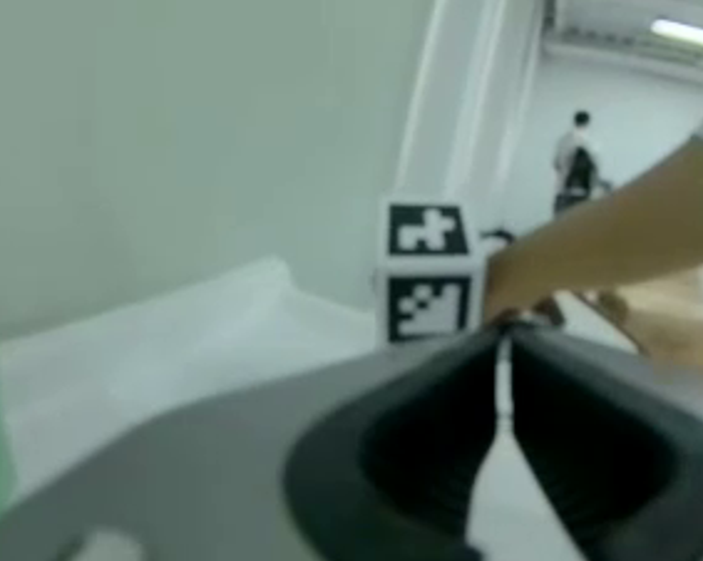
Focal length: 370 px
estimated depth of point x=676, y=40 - 217 centimeters.
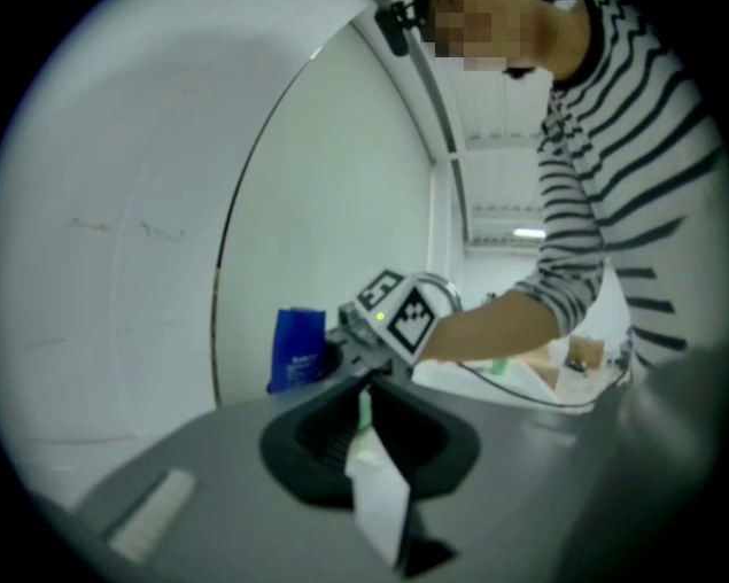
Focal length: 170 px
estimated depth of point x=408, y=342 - 17 centimeters.
